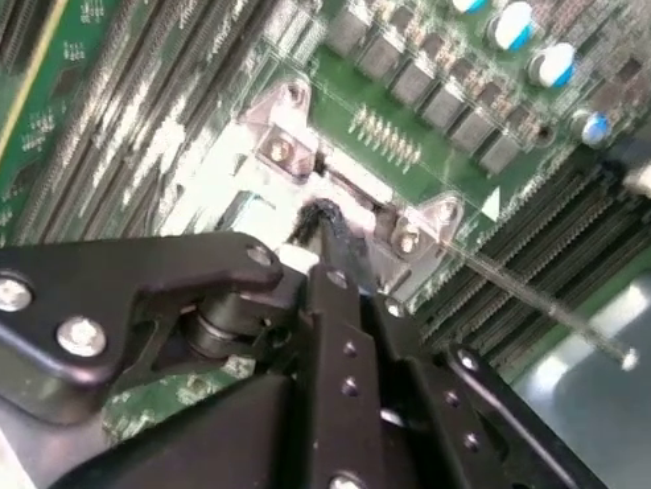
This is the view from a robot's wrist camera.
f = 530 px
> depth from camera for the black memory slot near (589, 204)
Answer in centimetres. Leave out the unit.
14.7
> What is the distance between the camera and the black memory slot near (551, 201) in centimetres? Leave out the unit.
14.9
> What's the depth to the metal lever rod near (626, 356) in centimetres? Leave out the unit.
15.9
